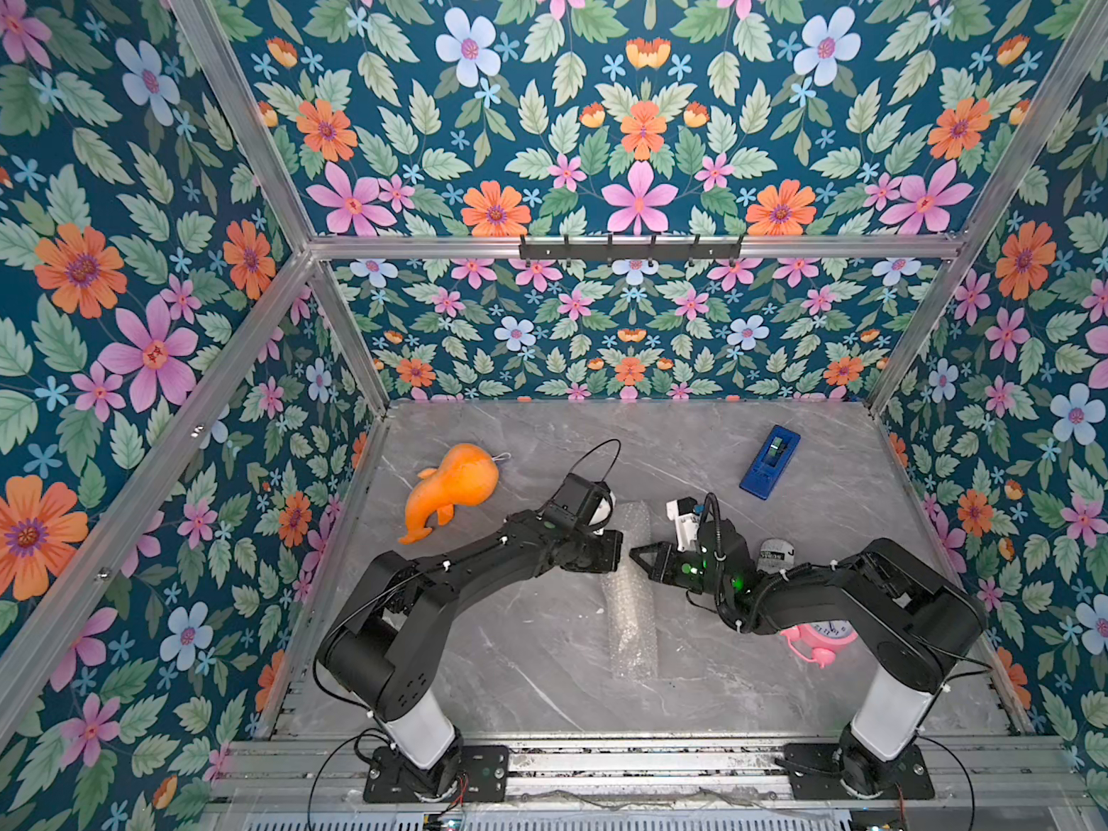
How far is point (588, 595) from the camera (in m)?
0.927
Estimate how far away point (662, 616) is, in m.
0.905
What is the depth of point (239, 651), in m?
0.809
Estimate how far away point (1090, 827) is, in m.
0.724
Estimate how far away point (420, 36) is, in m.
0.713
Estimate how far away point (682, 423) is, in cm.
119.2
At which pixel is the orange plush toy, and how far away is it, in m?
(467, 475), 0.999 m
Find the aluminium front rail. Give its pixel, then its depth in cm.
(249, 773), 76.8 cm
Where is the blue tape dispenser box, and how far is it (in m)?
(760, 480), 1.025 m
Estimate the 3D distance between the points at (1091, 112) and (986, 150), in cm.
13.1
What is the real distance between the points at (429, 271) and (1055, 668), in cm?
125.6
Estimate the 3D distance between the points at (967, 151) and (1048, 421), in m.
0.451
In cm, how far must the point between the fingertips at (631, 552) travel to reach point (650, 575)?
9.5
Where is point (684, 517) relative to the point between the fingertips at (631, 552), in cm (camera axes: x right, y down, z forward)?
8.4, -6.8, -5.2
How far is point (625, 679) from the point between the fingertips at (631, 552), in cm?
20.5
